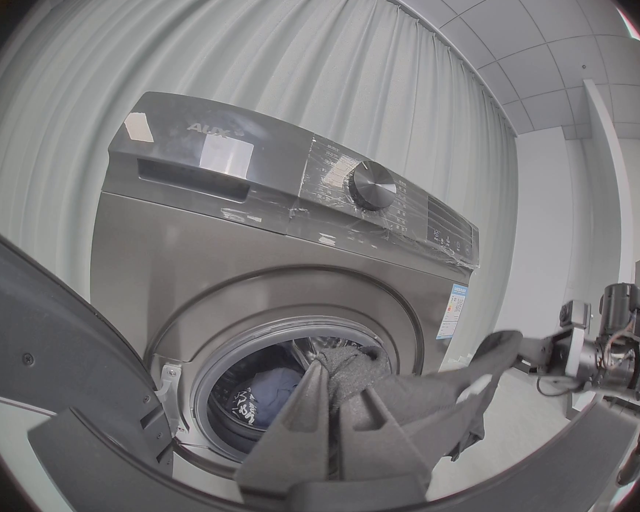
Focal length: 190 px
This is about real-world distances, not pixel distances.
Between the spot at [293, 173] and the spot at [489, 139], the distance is 2.160m.
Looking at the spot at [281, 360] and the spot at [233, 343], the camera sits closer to the spot at [233, 343].
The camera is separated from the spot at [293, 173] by 0.183m.
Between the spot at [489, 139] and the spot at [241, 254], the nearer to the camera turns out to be the spot at [241, 254].
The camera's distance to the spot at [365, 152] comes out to 0.811m.
